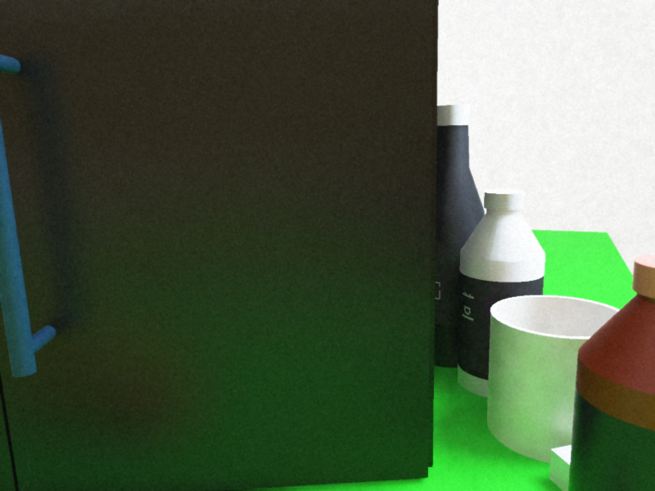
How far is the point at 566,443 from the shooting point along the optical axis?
1.114 feet

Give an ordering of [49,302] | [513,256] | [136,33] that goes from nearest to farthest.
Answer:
[136,33]
[49,302]
[513,256]

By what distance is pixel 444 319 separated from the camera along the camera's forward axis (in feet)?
1.580

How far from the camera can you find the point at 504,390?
361 mm

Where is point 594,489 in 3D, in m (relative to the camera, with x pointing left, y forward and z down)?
(-0.118, 0.240, 0.108)

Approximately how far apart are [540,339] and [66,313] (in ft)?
0.910

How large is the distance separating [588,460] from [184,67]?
26.7 cm

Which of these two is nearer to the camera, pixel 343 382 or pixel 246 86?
pixel 246 86

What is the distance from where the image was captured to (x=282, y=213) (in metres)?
0.293

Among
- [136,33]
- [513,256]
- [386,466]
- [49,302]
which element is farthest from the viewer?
[513,256]

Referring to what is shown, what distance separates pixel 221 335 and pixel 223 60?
0.486ft

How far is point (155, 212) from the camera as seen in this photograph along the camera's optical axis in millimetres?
289

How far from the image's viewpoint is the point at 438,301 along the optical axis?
0.481m

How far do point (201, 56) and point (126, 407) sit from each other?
0.198 m

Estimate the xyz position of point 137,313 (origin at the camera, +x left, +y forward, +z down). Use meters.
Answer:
(0.105, 0.299, 0.037)

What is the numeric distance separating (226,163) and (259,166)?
0.017m

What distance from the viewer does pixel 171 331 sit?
0.302 metres

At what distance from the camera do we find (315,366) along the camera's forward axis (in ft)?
1.022

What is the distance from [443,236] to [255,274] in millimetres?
220

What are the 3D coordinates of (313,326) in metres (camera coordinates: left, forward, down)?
(0.008, 0.307, 0.046)

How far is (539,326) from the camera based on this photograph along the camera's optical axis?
414 millimetres

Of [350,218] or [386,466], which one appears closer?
[350,218]
